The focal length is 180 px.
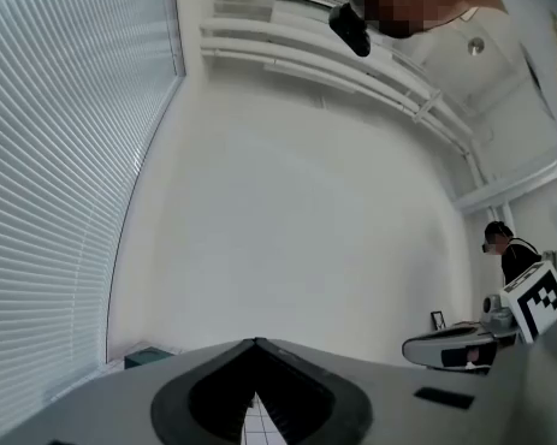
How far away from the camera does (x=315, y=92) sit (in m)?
1.669

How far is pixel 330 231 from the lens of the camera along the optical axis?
3.671 feet

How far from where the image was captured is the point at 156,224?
862 mm

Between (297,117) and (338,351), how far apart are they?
169.1cm

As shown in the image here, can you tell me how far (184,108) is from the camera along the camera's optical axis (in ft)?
3.480

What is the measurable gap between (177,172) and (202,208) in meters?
0.310

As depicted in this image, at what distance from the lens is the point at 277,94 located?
151.1cm

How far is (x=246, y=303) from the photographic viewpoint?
0.846 metres

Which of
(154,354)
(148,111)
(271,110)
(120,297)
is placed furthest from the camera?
(271,110)

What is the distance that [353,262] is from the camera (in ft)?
3.555

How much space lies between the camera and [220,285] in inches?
33.37

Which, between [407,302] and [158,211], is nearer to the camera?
[158,211]

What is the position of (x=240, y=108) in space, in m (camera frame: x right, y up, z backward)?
(-0.276, 0.911, -1.337)

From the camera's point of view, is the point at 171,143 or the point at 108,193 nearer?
the point at 108,193

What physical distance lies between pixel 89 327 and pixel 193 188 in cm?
86.7

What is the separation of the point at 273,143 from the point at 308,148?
257mm

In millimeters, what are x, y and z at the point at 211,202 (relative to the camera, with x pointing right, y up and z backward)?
(-380, 121, -997)

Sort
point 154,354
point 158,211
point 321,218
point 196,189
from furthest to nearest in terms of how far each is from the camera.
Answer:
point 321,218 → point 196,189 → point 158,211 → point 154,354

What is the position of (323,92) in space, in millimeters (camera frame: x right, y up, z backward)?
(477, 1331, -1706)

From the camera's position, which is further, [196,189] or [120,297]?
[196,189]

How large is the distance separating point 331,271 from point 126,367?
1070 millimetres

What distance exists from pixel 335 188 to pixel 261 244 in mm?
653

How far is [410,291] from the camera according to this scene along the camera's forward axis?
3.716ft
